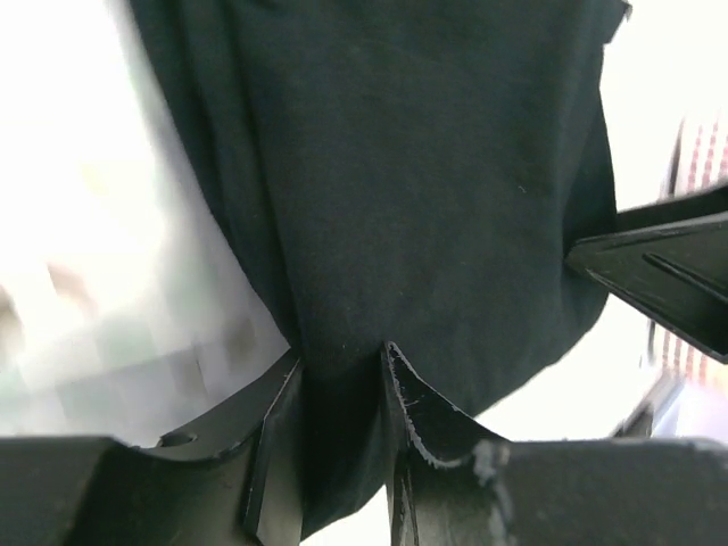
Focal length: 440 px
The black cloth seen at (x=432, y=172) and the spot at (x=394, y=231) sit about 0.030 metres from each other.
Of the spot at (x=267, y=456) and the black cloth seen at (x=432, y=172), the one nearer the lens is the spot at (x=267, y=456).
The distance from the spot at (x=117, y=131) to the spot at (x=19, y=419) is 0.080 metres.
